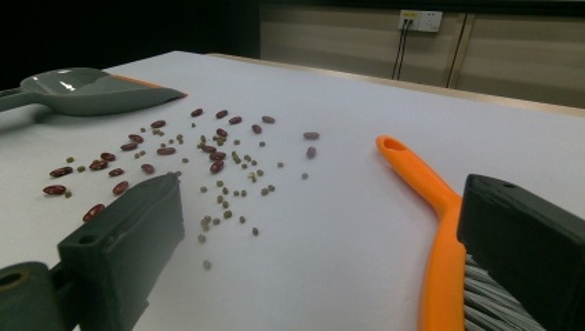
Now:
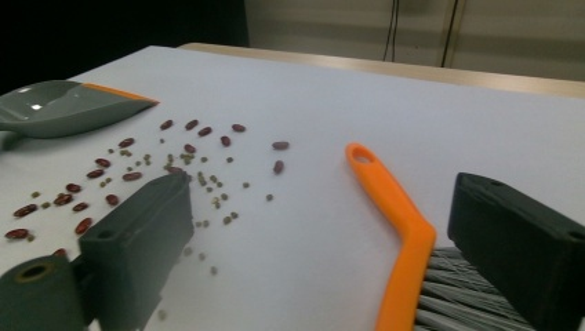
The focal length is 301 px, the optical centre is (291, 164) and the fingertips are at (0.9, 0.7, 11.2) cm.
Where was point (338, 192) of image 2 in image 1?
[371, 175]
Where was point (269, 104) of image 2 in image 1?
[296, 102]
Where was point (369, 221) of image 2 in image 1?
[403, 200]
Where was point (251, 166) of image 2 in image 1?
[284, 150]
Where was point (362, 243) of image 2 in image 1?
[399, 217]
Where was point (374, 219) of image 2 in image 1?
[408, 199]
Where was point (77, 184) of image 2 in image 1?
[112, 153]
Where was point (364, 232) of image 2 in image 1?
[400, 209]
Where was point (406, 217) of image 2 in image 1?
[442, 194]
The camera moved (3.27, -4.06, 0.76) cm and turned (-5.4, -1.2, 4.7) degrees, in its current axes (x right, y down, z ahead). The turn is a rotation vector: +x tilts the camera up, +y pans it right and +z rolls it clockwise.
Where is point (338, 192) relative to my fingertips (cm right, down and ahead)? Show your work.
In image 1: (371, 175)
Lens distortion: small
Corrected for the turn = (371, 175) rotated by (5.4, 1.2, -4.7) degrees = (377, 140)
Disparity in y = 140 - 192 = -52 px
Pixels from centre = 140 - 164 = -24 px
Depth = (focal length * move down - pixels from centre * move ahead) / disparity = (301 * (-4.06) - (-24) * 0.76) / (-52) = (-1222.06 - (-18.24)) / (-52) = -1203.82 / (-52) = 23.2 cm
Right of the camera = (x - centre x) * depth / focal length = (338 - 291) * 23.2 / 301 = 3.6 cm
Down from the camera = (y - centre y) * depth / focal length = (192 - 164) * 23.2 / 301 = 2.2 cm
From the fingertips = (right, down, depth) - fingertips = (3.6, 2.2, 23.2) - (0.9, 0.7, 11.2) = (2.7, 1.5, 12.0) cm
Is that point where the fingertips would close? no
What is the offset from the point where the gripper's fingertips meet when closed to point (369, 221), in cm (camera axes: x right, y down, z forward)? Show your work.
In image 1: (403, 200)
Lens distortion: small
Corrected for the turn = (403, 200) rotated by (5.4, 1.2, -4.7) degrees = (411, 162)
Disparity in y = 162 - 221 = -59 px
Pixels from centre = 162 - 164 = -2 px
Depth = (focal length * move down - pixels from centre * move ahead) / disparity = (301 * (-4.06) - (-2) * 0.76) / (-59) = (-1222.06 - (-1.52)) / (-59) = -1220.54 / (-59) = 20.7 cm
Right of the camera = (x - centre x) * depth / focal length = (369 - 291) * 20.7 / 301 = 5.4 cm
Down from the camera = (y - centre y) * depth / focal length = (221 - 164) * 20.7 / 301 = 3.9 cm
From the fingertips = (right, down, depth) - fingertips = (5.4, 3.9, 20.7) - (0.9, 0.7, 11.2) = (4.5, 3.2, 9.5) cm
Is that point where the fingertips would close? no
